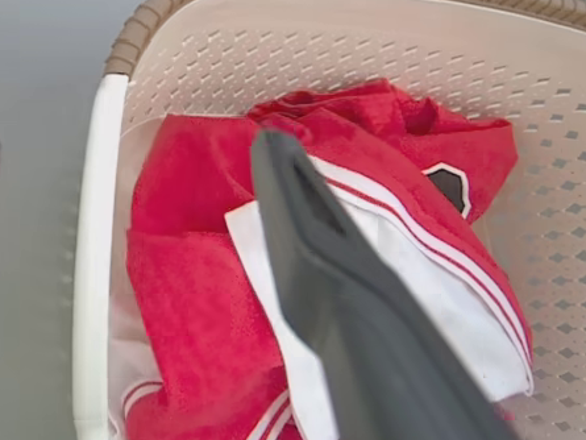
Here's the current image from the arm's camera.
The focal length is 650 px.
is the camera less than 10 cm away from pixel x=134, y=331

Nope.

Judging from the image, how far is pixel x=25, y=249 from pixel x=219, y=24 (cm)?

Around 15.0 cm.

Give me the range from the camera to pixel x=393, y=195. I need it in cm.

Around 30.8 cm.

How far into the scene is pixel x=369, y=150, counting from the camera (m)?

Around 0.317 m.

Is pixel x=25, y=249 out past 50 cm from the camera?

Nope.

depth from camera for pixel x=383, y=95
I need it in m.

Around 0.326 m.

